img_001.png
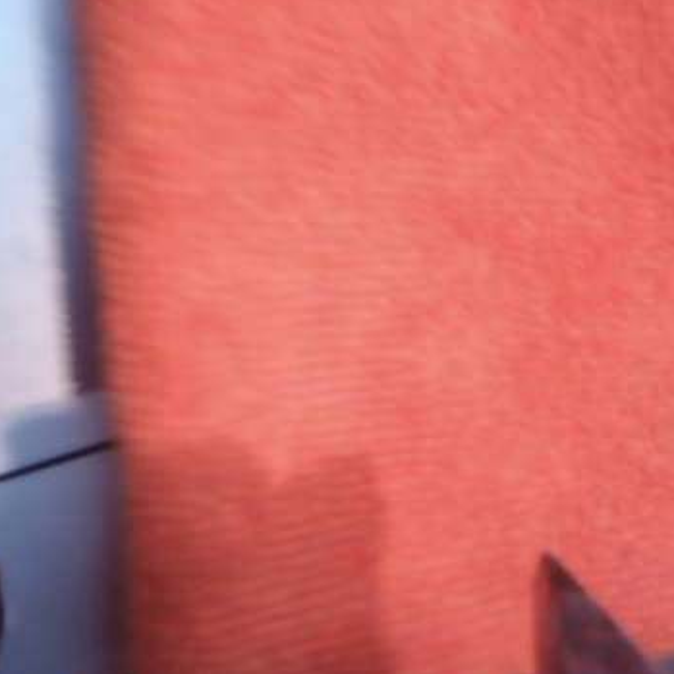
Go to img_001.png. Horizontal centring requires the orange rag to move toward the left.
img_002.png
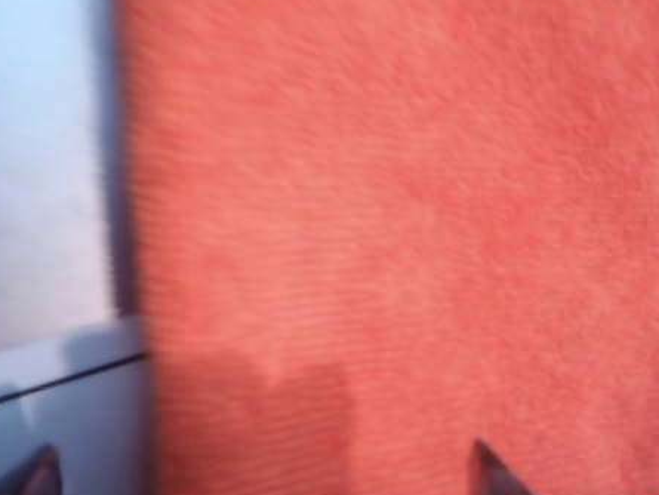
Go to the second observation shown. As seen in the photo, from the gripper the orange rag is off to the right.
